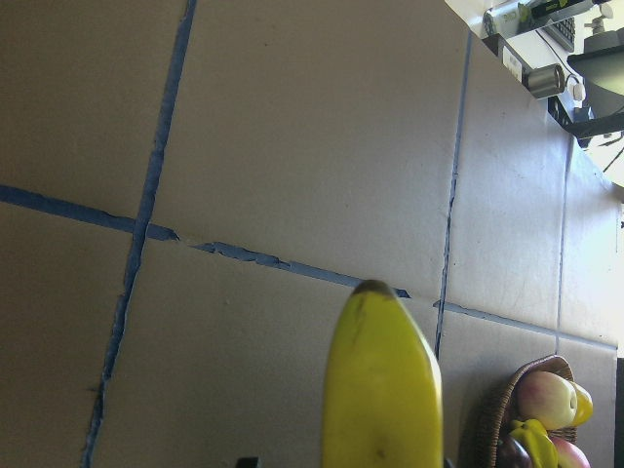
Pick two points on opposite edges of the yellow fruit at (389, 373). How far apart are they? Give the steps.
Real span ≈ 3.5 cm
Edges: (326, 373), (439, 373)
Span in pixels = 439 − 326 = 113 px
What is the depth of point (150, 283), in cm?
32.3
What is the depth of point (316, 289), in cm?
43.1
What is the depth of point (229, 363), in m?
0.364
